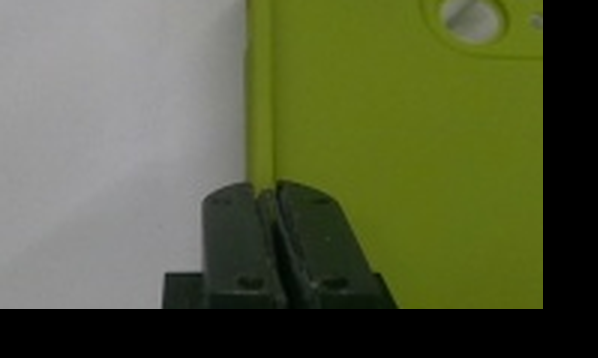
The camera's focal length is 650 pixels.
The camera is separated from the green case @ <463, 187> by 112 millimetres.
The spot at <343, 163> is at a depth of 112 millimetres.
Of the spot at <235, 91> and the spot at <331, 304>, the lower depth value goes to the spot at <331, 304>.
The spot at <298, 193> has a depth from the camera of 93 millimetres.
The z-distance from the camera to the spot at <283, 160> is 110 millimetres.
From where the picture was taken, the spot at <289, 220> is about 88 millimetres away.
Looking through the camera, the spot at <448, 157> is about 114 millimetres away.
